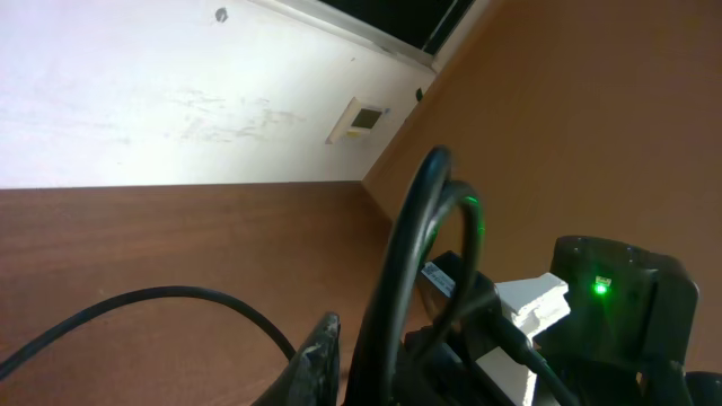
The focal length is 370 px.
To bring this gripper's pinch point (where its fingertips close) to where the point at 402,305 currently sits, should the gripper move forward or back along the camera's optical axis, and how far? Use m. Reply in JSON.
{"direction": "back", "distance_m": 0.024}

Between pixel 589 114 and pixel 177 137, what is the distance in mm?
790

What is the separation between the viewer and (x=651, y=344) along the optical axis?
0.200m

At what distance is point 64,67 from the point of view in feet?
1.469

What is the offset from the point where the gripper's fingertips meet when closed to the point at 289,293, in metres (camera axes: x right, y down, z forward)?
(-0.130, 0.129, 0.565)

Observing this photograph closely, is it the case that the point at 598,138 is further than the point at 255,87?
Yes

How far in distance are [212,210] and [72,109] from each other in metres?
0.274

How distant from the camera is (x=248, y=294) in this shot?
0.612 metres

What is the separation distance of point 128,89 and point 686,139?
3.025ft

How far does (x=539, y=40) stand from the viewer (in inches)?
31.35

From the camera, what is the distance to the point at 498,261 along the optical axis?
0.867m

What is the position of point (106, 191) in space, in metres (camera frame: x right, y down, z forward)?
(-0.422, -0.021, 0.601)

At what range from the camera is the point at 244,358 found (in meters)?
0.530

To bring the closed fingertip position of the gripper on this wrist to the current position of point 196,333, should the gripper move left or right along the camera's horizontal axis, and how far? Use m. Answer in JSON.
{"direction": "left", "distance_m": 0.234}

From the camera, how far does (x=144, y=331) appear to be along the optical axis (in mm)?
482

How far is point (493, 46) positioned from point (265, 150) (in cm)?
58.2

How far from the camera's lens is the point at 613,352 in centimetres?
20.7

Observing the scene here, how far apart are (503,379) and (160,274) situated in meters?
0.526

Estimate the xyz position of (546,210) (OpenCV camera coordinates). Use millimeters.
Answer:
(405, 15, 800)

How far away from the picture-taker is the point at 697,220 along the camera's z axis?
0.643 m

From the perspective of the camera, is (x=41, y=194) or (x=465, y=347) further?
(x=41, y=194)

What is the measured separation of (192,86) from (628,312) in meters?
0.600

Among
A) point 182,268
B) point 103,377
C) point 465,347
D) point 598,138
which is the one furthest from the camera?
point 598,138

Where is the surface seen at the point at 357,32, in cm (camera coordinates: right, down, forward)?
(-0.9, -32.7, 69.6)

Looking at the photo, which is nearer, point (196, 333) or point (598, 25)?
point (196, 333)

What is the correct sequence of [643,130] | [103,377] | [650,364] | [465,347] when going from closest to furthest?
[465,347]
[650,364]
[103,377]
[643,130]

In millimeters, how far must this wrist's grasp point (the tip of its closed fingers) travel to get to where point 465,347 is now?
107
